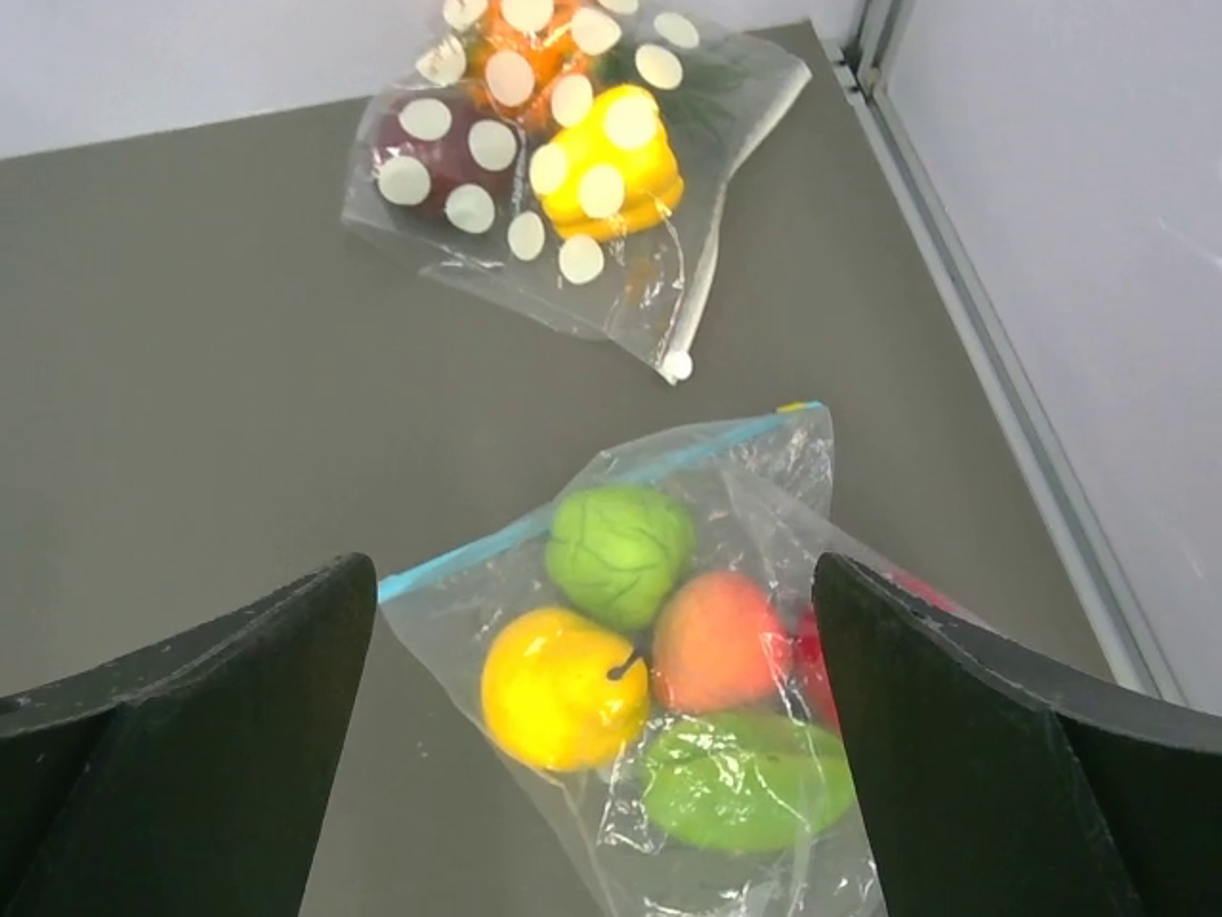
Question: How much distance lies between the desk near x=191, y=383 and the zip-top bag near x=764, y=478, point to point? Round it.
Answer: approx. 14 inches

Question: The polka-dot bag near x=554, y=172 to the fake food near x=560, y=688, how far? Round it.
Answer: approx. 12 inches

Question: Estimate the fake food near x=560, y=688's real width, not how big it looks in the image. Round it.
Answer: approx. 3 inches

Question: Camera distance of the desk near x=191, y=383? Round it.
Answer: approx. 18 inches

